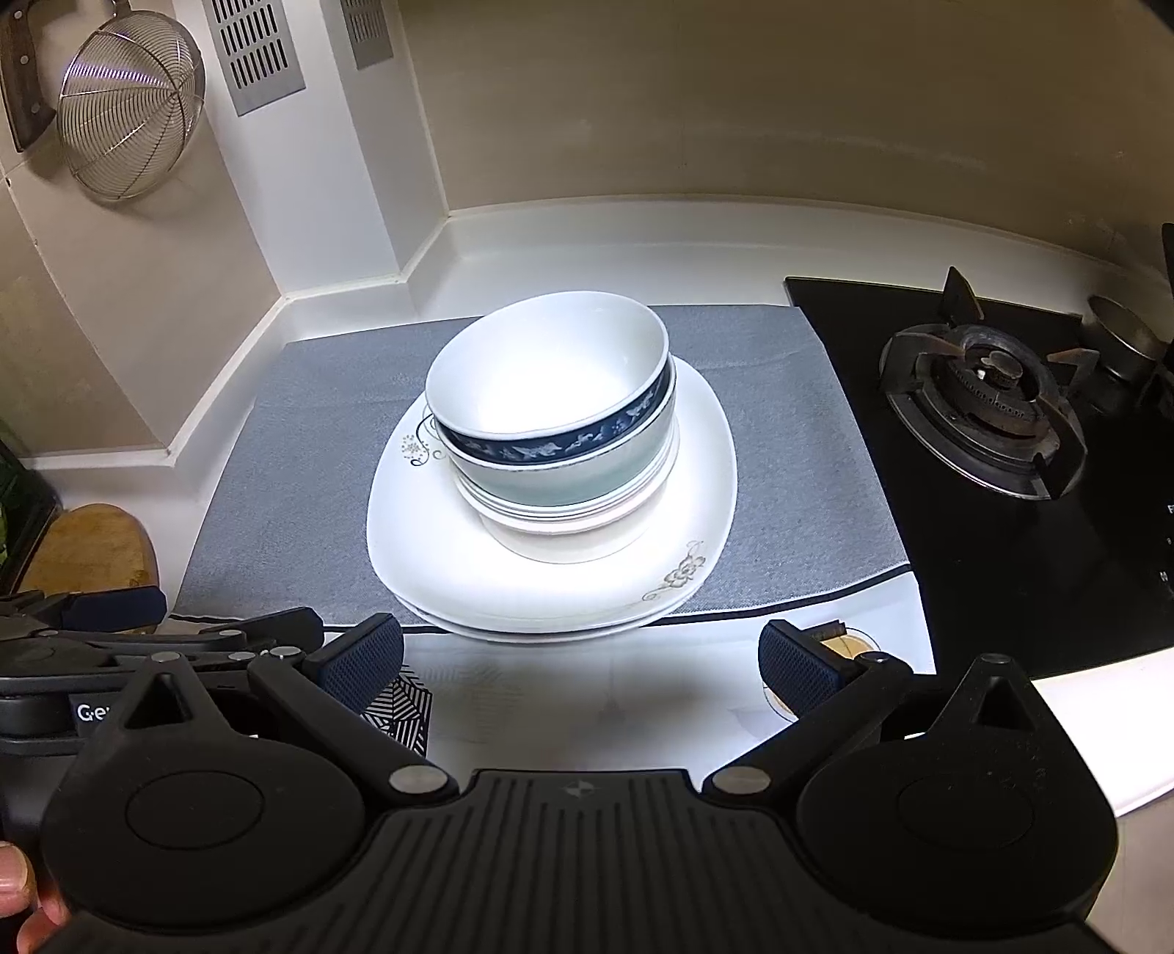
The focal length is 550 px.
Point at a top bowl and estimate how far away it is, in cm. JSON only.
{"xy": [544, 365], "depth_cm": 28.6}
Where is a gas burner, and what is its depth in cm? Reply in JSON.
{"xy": [972, 392], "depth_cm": 33.0}
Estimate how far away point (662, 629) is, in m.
0.290
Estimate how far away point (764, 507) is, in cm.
33.0
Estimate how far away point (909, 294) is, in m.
0.469
